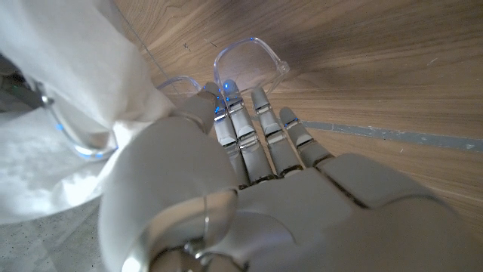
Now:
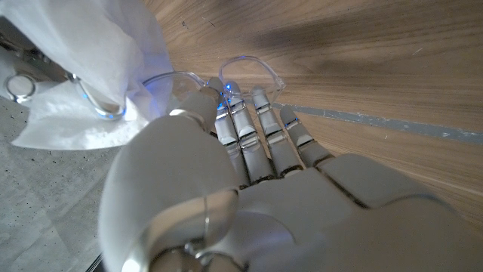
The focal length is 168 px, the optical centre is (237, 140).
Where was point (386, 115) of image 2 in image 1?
[401, 128]
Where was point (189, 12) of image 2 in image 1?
[191, 34]
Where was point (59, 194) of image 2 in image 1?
[56, 221]
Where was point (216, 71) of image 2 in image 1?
hidden
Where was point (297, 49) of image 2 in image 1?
[302, 65]
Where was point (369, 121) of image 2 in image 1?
[382, 134]
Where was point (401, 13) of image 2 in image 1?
[412, 24]
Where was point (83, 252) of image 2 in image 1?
out of view
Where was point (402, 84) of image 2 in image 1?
[417, 95]
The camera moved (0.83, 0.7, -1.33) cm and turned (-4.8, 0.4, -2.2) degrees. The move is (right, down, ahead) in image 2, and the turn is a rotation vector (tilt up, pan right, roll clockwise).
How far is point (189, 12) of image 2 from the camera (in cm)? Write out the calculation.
Match in image 1: (191, 34)
Lens distortion: small, but non-square pixels can throw off triangulation
Depth by eye ≈ 38.7 cm
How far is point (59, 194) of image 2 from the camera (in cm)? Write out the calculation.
Match in image 1: (56, 221)
Lens distortion: small, but non-square pixels can throw off triangulation
Depth by eye ≈ 72.7 cm
